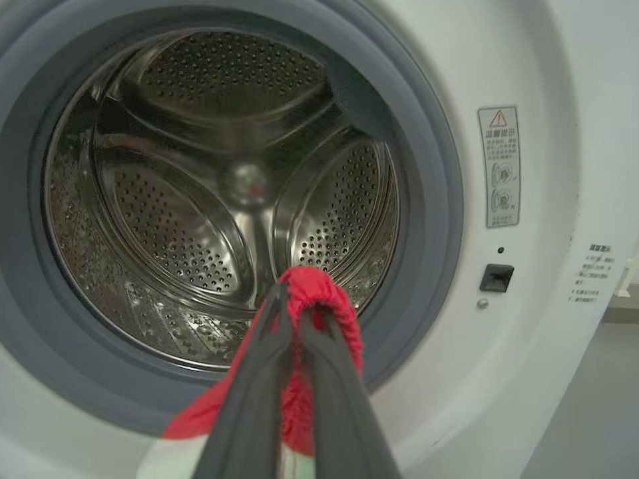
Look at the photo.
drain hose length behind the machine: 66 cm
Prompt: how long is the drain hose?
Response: the drain hose is 66 cm long.

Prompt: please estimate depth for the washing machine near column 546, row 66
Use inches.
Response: Roughly 7.1 inches from the viewpoint.

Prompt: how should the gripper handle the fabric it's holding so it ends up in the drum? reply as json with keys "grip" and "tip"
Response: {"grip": "keep the jaws closed firmly on the bunched fabric", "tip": "move it well past the rubber seal before letting go so no part hangs out"}

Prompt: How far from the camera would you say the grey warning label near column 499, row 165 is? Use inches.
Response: Looks like 8.2 inches.

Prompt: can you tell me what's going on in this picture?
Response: a dark two-fingered gripper is holding a piece of red and white fabric in front of an open front-loading washing machine. the shiny metal drum looks empty, and there's a grey rubber seal around the opening. a grey label with a warning triangle is stuck on the white front to the right.

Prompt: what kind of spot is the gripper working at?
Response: the open front of a washing machine

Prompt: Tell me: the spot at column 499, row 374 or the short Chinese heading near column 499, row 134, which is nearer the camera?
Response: The short Chinese heading near column 499, row 134 is nearer.

